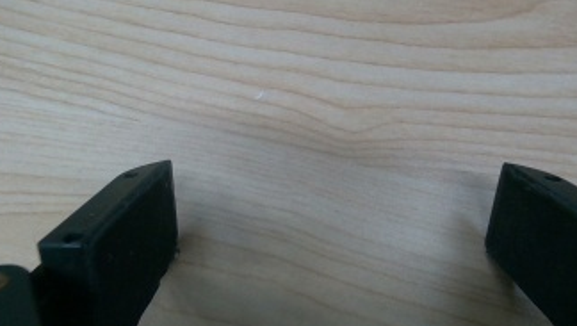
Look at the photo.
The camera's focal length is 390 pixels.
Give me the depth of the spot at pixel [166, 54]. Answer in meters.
0.132 m, roughly.

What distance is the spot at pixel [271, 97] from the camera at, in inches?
I'd say 4.9 in.

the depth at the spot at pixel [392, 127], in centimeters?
Roughly 11.8 cm from the viewpoint.

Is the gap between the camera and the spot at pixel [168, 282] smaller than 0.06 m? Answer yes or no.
No.

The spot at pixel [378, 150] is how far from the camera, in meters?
0.114 m.

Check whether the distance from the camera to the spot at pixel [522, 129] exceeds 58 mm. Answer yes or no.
Yes.

